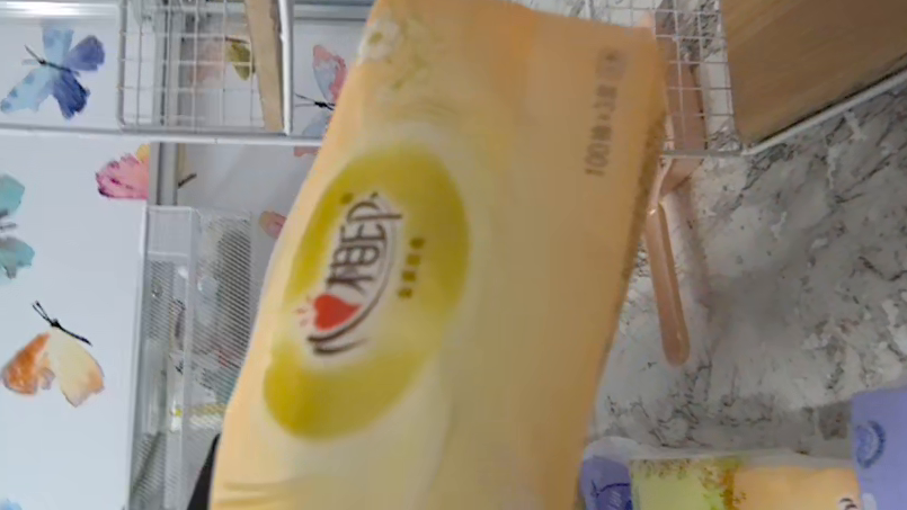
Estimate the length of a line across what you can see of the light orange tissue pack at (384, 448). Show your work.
Real span ≈ 3.7 cm
Endpoints: (225, 420), (575, 482)
Span in the image = √((575 − 225)² + (482 − 420)²) = 355 px
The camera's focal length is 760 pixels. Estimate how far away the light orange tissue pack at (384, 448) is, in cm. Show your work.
Distance = focal length × real span / span in the image = 760 × 3.7 / 355 = 7.9 cm
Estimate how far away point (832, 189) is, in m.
0.330
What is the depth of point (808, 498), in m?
0.285
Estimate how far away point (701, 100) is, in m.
0.428
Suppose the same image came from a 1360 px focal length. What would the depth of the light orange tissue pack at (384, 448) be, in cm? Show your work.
Distance = focal length × real span / span in the image = 1360 × 3.7 / 355 = 14.2 cm
